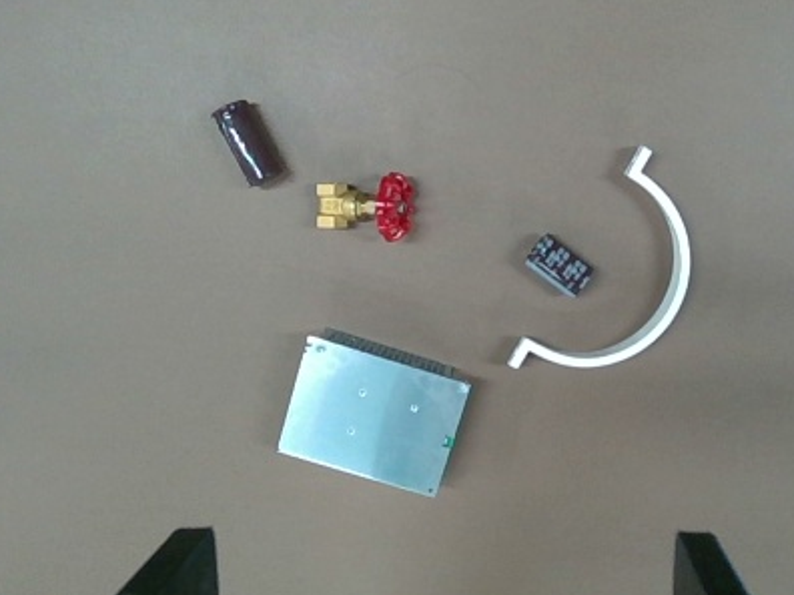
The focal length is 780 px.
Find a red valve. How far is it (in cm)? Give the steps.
Location: (395, 197)
Endpoints: (394, 173), (394, 241)
Size in pixels = 241 - 173 = 68 px
Actual size ~ 5.0 cm
Distance from the camera = focal length * actual size / size in pixels = 780 * 5.0 / 68 = 57.4 cm
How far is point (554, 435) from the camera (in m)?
0.64
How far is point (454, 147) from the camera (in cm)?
60.7
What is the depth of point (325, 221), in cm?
59.5
